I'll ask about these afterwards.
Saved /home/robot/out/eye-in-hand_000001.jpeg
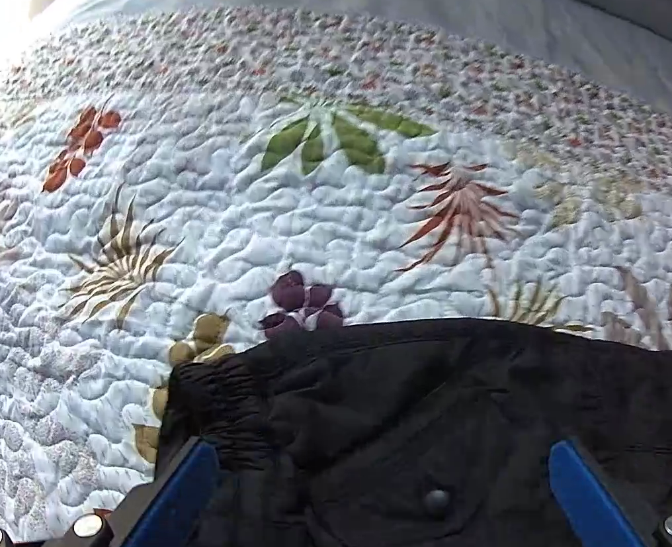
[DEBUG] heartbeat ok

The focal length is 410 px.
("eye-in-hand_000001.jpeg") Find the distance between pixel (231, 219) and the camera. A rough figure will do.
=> 26 centimetres
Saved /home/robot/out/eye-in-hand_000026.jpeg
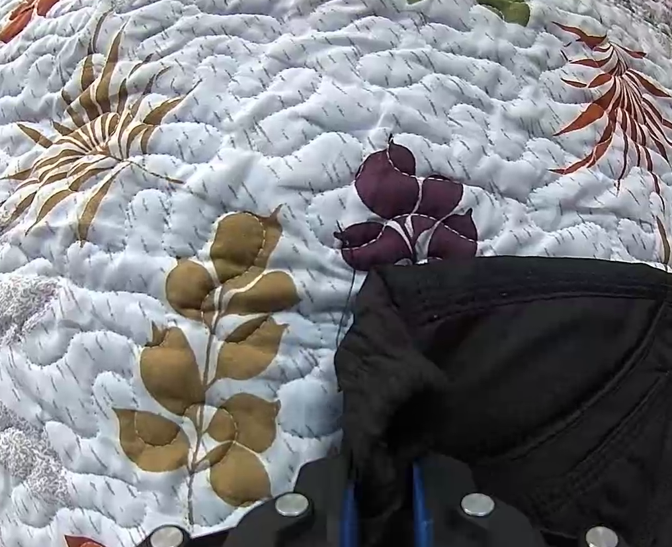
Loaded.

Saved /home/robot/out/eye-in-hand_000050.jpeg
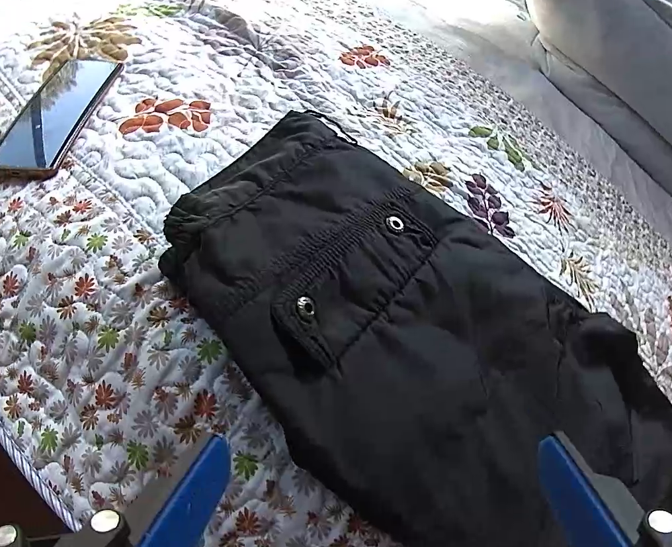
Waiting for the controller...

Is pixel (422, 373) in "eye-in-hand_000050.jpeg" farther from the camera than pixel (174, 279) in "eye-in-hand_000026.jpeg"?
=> yes
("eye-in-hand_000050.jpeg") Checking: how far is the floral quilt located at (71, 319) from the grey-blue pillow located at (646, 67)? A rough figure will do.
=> 102 centimetres
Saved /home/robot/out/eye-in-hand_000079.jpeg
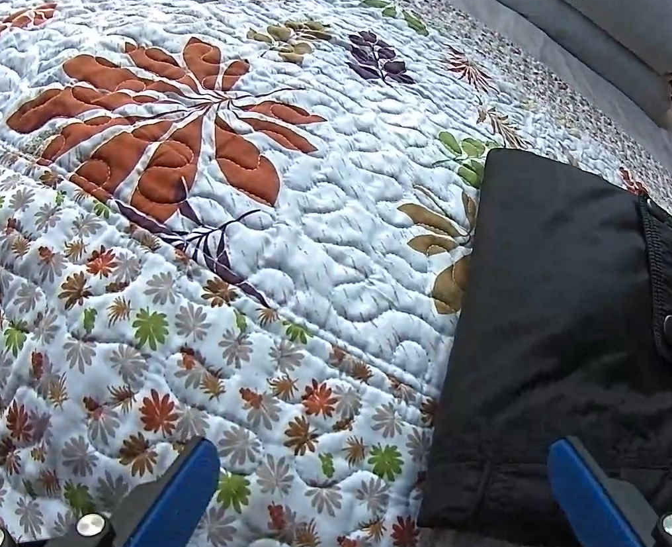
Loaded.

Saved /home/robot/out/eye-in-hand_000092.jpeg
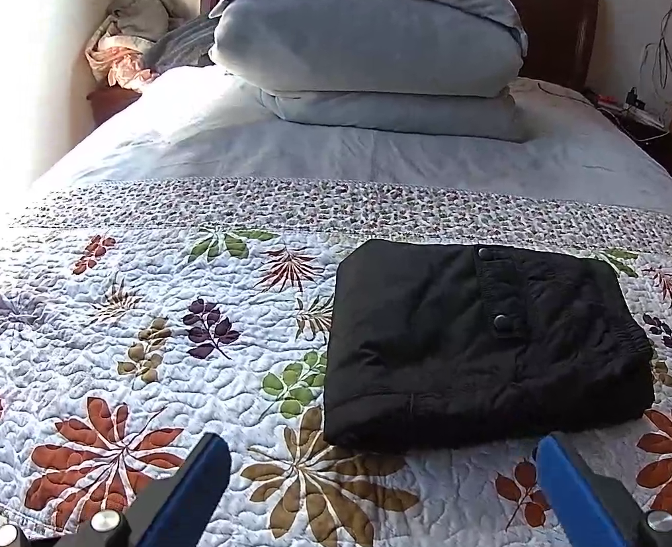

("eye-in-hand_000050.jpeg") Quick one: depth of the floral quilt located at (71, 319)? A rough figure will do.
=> 19 centimetres
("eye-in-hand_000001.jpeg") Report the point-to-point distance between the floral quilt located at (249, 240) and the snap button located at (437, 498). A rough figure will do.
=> 19 centimetres
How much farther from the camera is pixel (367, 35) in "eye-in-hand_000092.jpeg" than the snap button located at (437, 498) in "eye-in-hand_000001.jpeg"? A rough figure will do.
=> 62 centimetres
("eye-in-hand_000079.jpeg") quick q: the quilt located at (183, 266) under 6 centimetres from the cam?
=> no
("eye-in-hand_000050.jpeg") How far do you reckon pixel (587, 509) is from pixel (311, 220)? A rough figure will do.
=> 19 centimetres
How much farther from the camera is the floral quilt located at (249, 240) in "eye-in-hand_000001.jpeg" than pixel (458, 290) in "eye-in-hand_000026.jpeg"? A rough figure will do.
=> 13 centimetres
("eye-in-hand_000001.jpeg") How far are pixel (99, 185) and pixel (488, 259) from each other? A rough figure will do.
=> 29 centimetres
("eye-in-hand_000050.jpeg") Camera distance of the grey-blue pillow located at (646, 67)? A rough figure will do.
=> 61 centimetres
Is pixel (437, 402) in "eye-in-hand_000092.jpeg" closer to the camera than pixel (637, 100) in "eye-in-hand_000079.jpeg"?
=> yes
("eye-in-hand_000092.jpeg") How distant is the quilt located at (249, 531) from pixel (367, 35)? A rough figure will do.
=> 91 centimetres
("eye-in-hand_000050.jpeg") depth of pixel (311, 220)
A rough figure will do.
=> 22 centimetres
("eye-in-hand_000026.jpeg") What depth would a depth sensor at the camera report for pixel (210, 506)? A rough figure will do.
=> 11 centimetres
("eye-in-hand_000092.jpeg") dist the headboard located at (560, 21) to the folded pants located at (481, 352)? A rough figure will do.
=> 186 centimetres
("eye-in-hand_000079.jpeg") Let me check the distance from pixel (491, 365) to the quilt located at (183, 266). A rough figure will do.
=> 13 centimetres
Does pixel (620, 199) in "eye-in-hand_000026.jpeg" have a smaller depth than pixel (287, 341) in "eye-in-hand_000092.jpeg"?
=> yes
